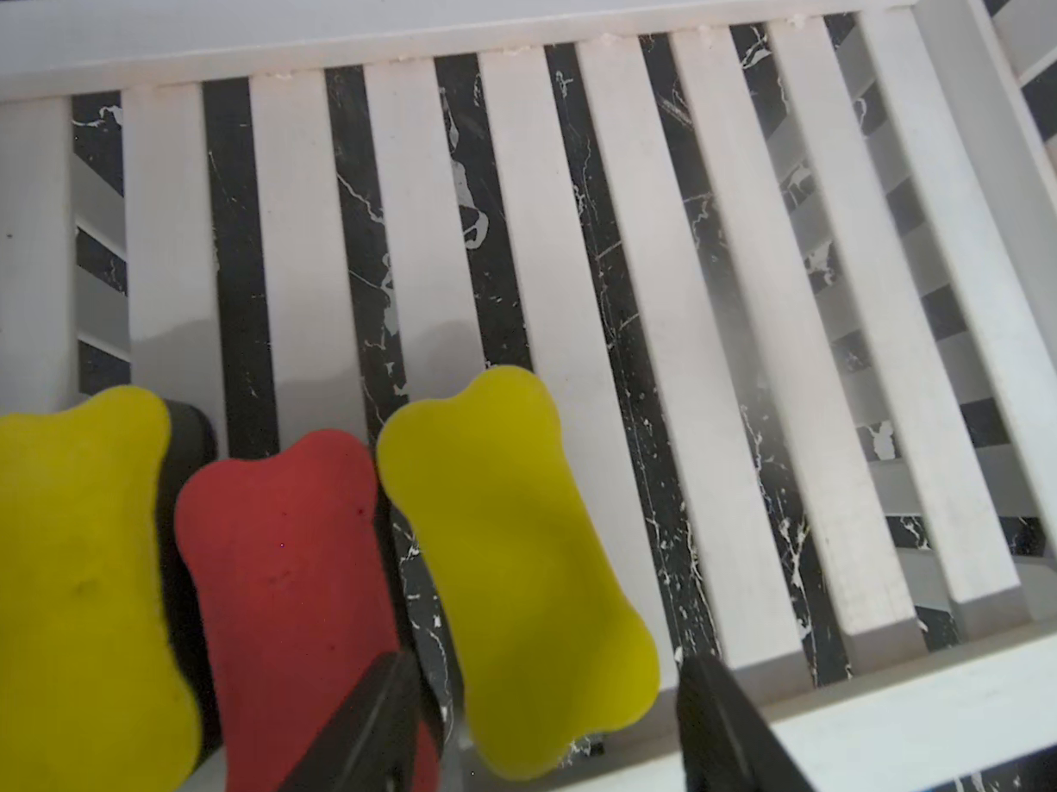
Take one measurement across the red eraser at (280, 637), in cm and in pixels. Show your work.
Actual size ≈ 3.3 cm
Edges: (208, 649), (396, 620)
Size in the image = √((396 - 208)² + (649 - 620)²) = 190 px
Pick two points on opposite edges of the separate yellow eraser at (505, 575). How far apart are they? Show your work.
Actual size ≈ 3.2 cm
Edges: (442, 602), (597, 537)
Size in the image = √((597 - 442)² + (602 - 537)²) = 168 px
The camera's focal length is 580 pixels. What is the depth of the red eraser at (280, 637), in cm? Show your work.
Depth = focal length · actual size / size in the image = 580 · 3.3 / 190 = 10.1 cm
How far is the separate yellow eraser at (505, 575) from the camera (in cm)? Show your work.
Depth = focal length · actual size / size in the image = 580 · 3.2 / 168 = 11.0 cm
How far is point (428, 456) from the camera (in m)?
0.12
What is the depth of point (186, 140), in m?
0.15
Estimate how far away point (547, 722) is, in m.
0.11
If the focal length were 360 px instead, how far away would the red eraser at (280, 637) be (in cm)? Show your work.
Depth = focal length · actual size / size in the image = 360 · 3.3 / 190 = 6.3 cm
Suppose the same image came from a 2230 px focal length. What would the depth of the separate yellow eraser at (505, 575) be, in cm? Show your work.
Depth = focal length · actual size / size in the image = 2230 · 3.2 / 168 = 42.5 cm
